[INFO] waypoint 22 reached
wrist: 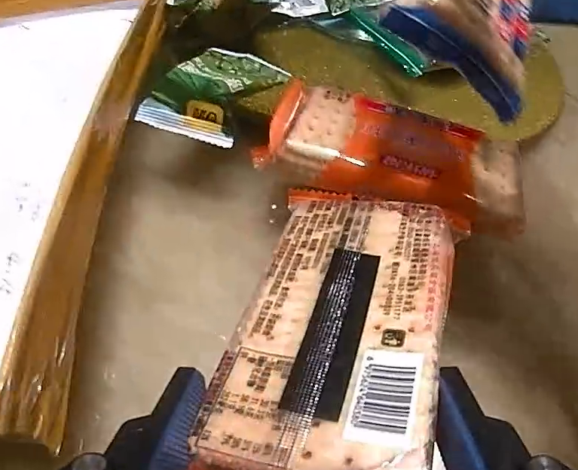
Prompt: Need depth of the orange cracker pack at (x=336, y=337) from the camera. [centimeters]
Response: Depth: 12.6 centimetres.

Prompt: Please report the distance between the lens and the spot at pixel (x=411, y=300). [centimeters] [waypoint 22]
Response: 13.2 centimetres from the camera.

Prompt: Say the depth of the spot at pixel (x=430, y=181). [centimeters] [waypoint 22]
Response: 17.4 centimetres, roughly.

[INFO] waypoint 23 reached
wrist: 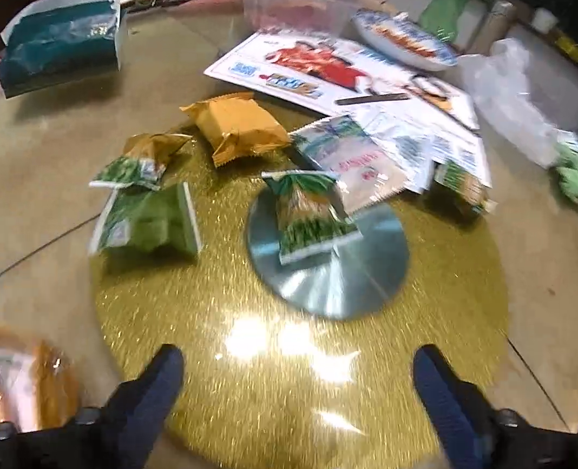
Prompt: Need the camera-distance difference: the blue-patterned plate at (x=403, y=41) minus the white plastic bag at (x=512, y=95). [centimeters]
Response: The blue-patterned plate at (x=403, y=41) is 10.2 centimetres farther back.

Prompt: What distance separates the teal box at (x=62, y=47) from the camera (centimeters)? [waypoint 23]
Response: Roughly 23.3 centimetres.

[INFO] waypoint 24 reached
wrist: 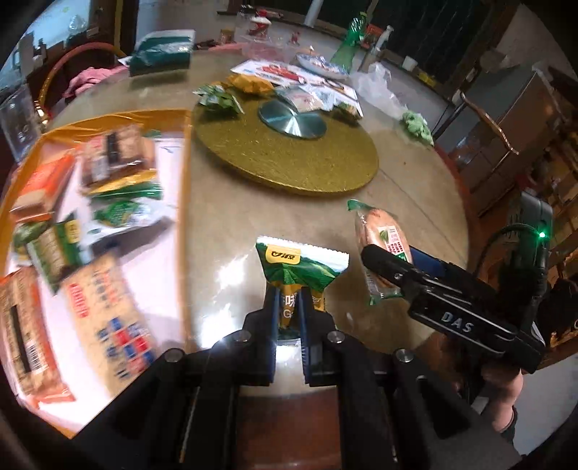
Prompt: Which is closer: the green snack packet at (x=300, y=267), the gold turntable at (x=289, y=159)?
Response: The green snack packet is closer.

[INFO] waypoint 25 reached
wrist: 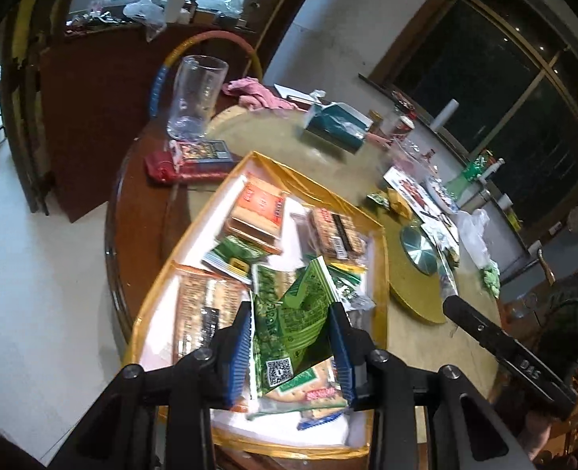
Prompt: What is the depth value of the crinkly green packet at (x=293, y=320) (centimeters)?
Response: Estimated at 11.8 centimetres.

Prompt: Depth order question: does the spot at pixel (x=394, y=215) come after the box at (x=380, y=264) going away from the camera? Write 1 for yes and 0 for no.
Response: 1

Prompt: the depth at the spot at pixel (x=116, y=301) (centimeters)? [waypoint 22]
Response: 18.8 centimetres from the camera.

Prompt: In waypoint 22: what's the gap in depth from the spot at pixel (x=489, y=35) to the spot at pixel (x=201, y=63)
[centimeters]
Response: Something like 8.1 centimetres.

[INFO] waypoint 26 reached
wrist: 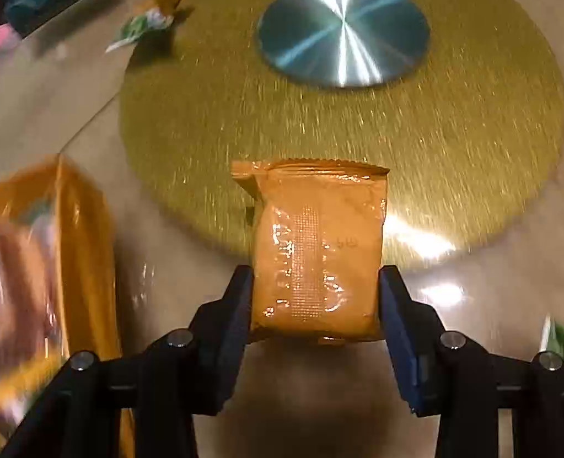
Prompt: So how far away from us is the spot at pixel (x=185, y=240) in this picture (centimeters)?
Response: 18.6 centimetres, roughly.

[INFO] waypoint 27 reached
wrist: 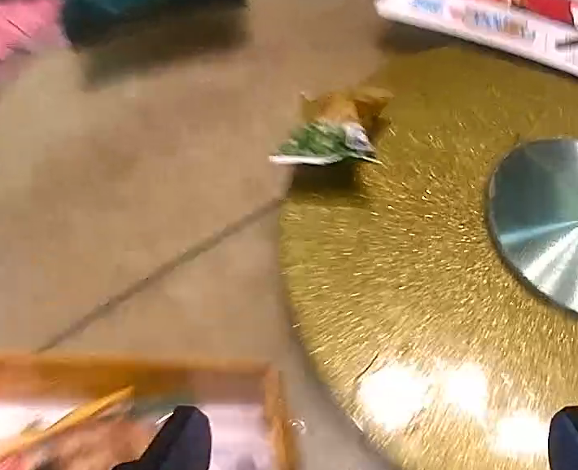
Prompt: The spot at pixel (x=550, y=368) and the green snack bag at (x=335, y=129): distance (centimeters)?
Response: The distance is about 15.0 centimetres.

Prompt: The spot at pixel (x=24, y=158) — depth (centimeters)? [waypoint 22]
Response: Approximately 19.5 centimetres.

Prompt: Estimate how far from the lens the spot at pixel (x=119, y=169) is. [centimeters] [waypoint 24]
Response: Around 13.8 centimetres.

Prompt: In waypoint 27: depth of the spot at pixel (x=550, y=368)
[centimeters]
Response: 19.3 centimetres from the camera.

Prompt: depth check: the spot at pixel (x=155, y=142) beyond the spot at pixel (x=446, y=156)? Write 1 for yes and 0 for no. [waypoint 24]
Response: 0

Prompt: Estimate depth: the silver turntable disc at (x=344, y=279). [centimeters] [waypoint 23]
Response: Roughly 20.8 centimetres.

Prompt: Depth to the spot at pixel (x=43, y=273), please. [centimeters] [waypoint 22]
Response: 11.9 centimetres, roughly.

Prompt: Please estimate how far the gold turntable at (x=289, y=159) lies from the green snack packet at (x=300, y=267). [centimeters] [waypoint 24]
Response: Approximately 19.7 centimetres.

